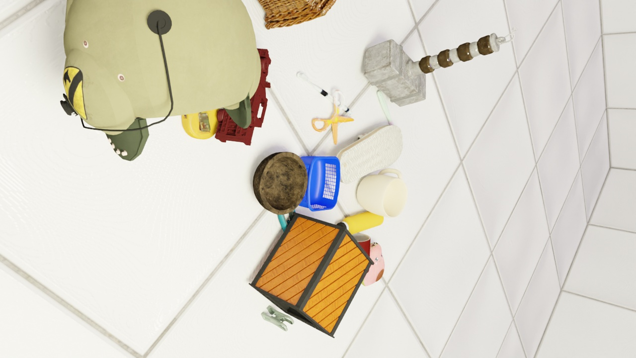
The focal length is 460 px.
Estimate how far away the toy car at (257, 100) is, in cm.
79.2
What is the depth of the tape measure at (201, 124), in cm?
76.5
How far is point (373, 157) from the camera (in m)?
1.061
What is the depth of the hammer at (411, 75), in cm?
101.2
